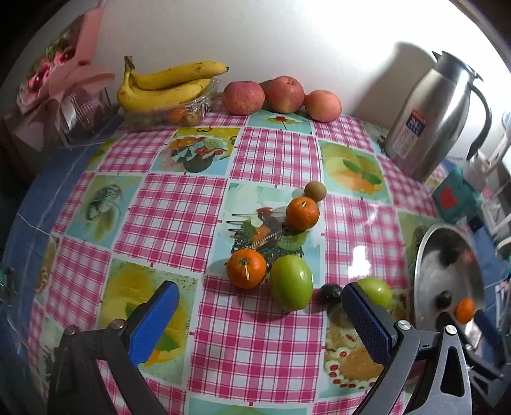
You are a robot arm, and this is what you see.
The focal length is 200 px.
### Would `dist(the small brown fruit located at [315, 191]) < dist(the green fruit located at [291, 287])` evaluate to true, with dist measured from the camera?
no

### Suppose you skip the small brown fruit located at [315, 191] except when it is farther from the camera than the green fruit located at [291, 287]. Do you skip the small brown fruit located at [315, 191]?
no

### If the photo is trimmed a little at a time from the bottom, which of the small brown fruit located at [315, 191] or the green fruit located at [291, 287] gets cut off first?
the green fruit

